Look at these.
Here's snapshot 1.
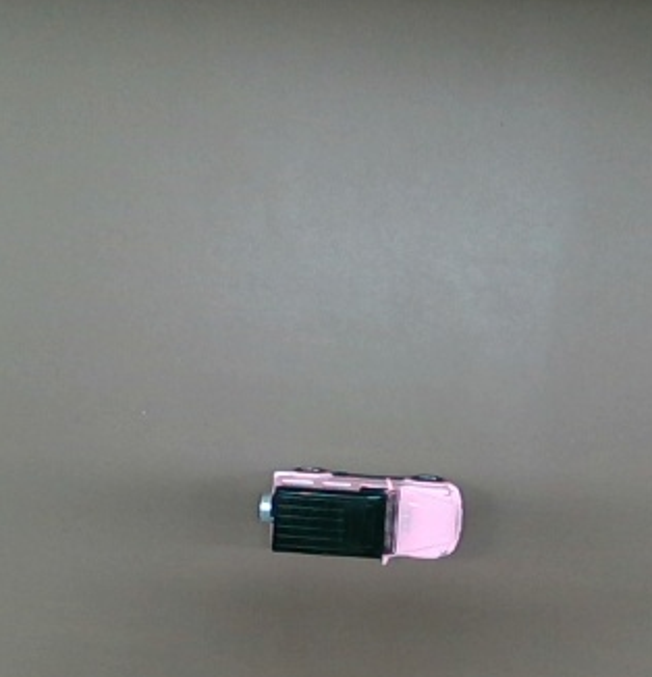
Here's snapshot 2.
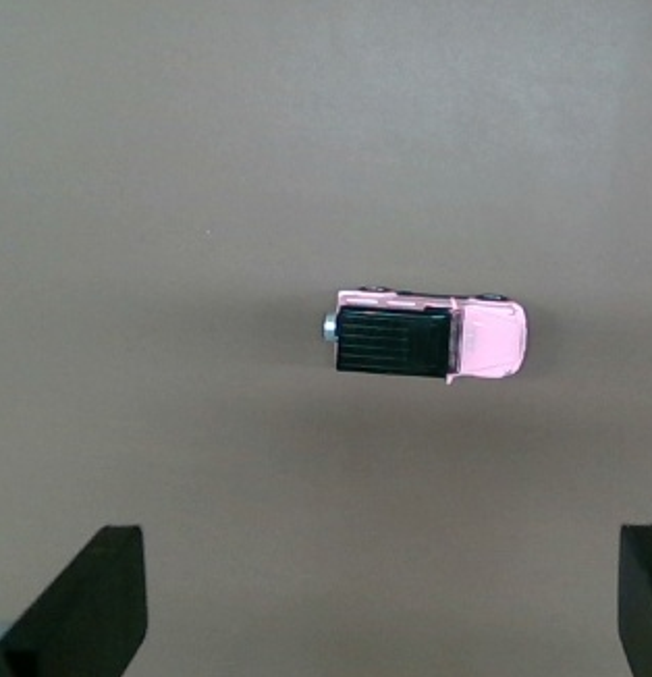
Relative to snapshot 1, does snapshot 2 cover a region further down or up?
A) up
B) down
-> B
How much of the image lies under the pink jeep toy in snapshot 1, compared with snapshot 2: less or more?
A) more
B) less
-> B
